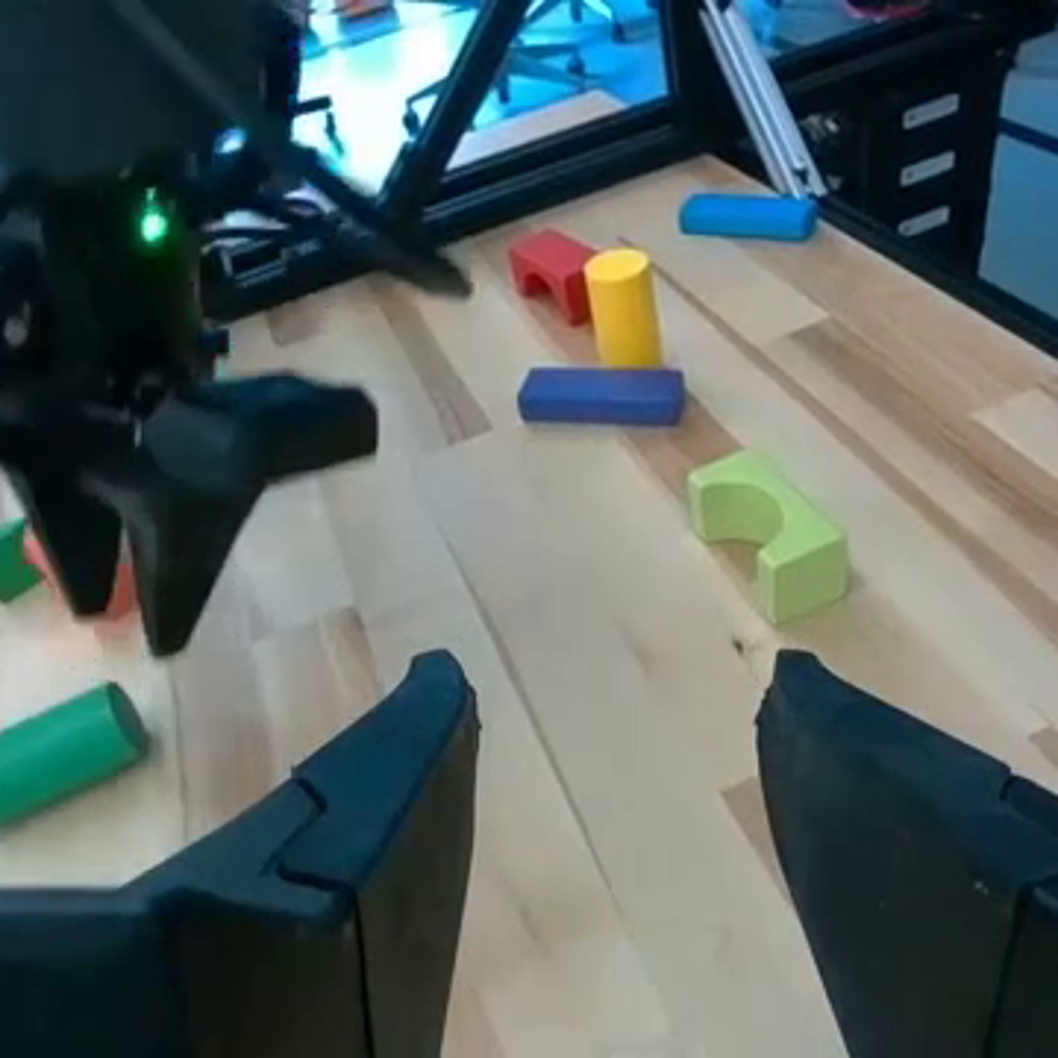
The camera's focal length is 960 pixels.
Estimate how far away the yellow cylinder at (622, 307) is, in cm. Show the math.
Actual size ≈ 5.4 cm
Edge pixels: (616, 250), (630, 366)
Apparent size = √((630 - 616)² + (366 - 250)²) = 117 px
Depth = focal length · actual size / apparent size = 960 · 5.4 / 117 = 44.3 cm
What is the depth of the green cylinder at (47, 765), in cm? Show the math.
Actual size ≈ 3.0 cm
Edge pixels: (26, 721), (62, 798)
Apparent size = √((62 - 26)² + (798 - 721)²) = 85 px
Depth = focal length · actual size / apparent size = 960 · 3.0 / 85 = 33.9 cm
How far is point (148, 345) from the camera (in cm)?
26.7
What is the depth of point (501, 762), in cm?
31.7
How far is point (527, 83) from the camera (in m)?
3.136
